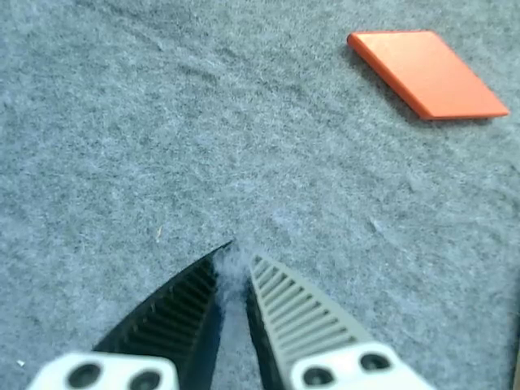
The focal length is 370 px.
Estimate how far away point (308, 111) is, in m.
0.16
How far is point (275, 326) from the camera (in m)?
0.09
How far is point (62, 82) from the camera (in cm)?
15.5
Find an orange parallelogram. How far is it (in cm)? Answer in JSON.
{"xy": [426, 72], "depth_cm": 15.1}
